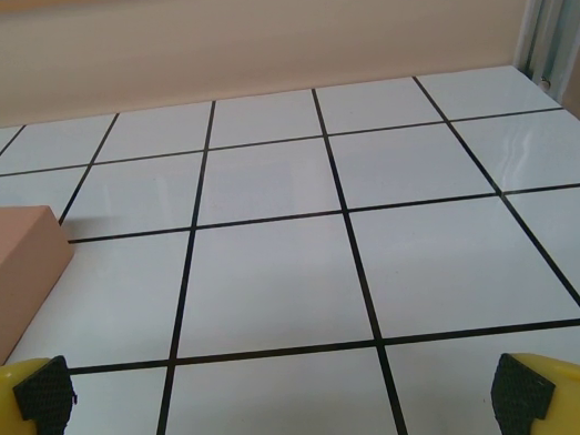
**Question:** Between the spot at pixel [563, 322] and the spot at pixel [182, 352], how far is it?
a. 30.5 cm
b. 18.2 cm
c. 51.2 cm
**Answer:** b.

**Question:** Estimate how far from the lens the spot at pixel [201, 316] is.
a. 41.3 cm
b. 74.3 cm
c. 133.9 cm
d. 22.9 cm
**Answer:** d.

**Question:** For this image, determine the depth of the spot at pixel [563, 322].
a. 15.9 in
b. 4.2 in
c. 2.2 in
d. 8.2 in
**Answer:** d.

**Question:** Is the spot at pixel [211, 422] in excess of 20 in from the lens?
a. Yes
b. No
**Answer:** b.

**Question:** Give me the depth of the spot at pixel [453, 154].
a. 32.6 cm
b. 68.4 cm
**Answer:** a.

